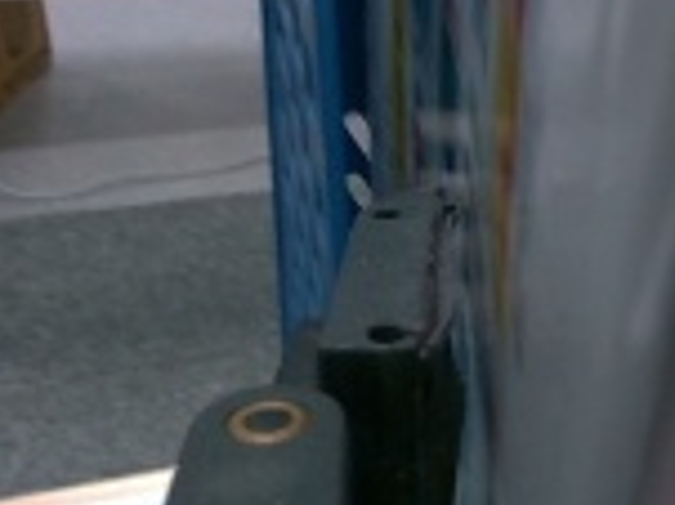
| closer: pixel (257, 203) or pixel (194, 373) | Pixel (194, 373). |
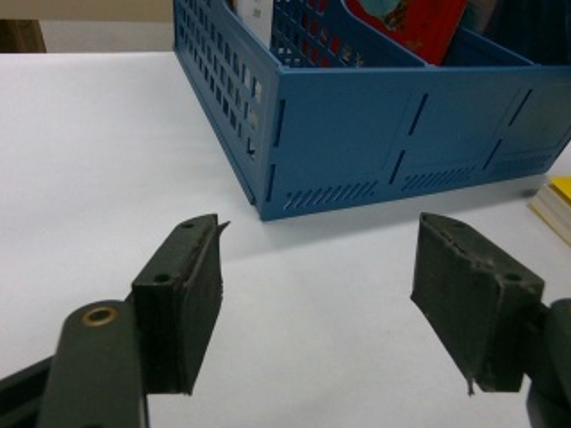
| closer: pixel (190, 90) or pixel (298, 154) | Pixel (298, 154). |
